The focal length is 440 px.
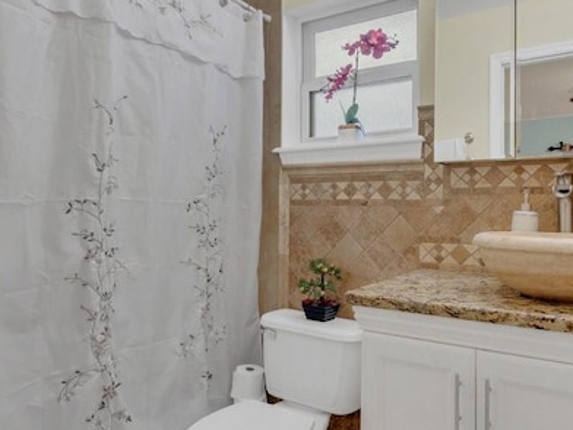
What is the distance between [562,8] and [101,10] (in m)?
1.43

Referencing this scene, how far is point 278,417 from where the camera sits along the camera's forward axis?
149 centimetres

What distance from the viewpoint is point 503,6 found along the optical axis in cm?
137

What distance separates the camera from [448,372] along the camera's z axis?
1.01m

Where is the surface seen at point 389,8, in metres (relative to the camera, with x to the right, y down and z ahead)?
(0.45, -0.89, 1.82)

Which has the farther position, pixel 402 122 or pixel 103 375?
pixel 402 122

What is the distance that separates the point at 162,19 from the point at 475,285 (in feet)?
4.54

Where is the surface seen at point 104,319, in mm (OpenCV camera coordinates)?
(-563, 327, 1466)

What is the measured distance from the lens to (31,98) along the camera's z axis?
1312 millimetres

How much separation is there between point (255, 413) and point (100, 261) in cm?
71

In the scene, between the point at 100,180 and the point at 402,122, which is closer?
the point at 100,180

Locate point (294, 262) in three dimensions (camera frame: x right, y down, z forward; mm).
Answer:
(44, 209, 1959)

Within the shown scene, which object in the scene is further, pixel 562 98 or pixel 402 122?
pixel 402 122

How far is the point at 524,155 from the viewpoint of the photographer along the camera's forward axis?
4.34 ft

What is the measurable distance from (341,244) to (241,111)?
2.38 ft

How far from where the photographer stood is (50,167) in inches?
53.9

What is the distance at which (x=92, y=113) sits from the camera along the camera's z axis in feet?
4.65

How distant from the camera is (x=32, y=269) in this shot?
1332 millimetres

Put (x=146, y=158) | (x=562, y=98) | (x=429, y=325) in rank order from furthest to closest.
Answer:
(x=146, y=158) > (x=562, y=98) > (x=429, y=325)

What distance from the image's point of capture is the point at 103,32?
1.42 m

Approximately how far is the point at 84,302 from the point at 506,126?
4.74 feet

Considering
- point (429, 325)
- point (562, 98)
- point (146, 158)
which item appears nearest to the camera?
point (429, 325)

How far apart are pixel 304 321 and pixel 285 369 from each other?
183 millimetres
